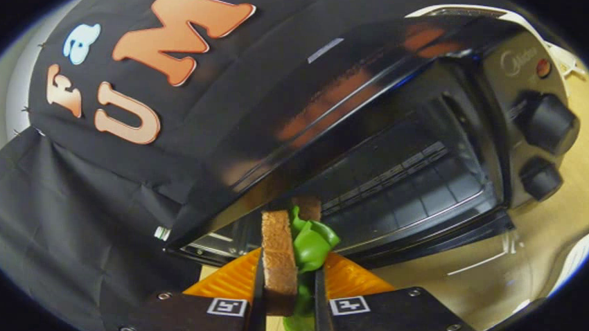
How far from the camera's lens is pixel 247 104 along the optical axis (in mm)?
665

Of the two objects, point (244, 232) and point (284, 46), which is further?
point (284, 46)

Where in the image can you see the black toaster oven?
[394, 142]

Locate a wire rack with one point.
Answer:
(401, 181)

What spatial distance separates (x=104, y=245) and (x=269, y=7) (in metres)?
1.22

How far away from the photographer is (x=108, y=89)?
20.84 inches

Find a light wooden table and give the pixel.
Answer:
(540,260)

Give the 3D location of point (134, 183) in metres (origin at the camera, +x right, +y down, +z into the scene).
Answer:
(-0.860, 0.102, 1.002)

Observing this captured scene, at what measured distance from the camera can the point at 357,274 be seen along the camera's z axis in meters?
0.10

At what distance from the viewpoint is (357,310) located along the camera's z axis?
0.201ft

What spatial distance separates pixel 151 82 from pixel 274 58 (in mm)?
400

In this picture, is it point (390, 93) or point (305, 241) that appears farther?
point (305, 241)

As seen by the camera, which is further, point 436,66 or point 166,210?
point 166,210

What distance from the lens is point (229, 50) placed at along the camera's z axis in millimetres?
521

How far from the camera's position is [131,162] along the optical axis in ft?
2.87

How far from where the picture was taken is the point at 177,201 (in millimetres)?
1128

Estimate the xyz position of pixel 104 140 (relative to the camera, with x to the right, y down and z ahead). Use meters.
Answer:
(-0.857, -0.138, 0.752)

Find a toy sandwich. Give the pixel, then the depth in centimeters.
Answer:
(279, 260), 10.5 centimeters

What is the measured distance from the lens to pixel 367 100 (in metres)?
0.08

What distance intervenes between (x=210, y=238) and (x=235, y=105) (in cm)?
51.6

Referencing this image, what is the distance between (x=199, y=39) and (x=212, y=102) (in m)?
0.24
